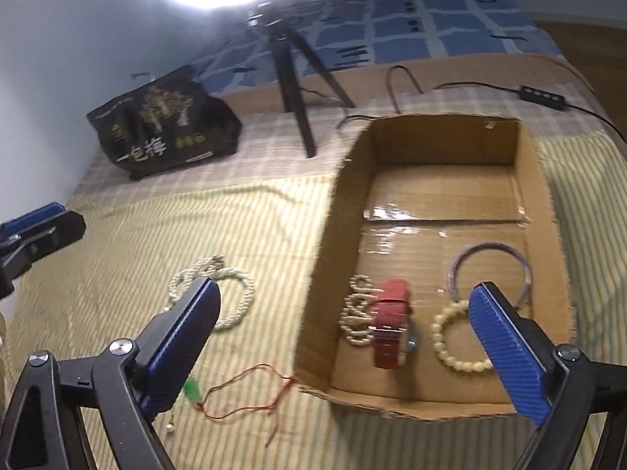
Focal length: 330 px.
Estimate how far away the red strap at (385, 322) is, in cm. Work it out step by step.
Real size ≈ 2.2 cm
Edge pixels: (371, 322), (407, 324)
Size in pixels = √((407 - 371)² + (324 - 322)²) = 36 px
Depth = focal length · real size / size in pixels = 330 · 2.2 / 36 = 20.2 cm
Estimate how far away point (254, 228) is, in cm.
35.4
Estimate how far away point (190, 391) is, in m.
0.236
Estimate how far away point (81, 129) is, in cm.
56.4
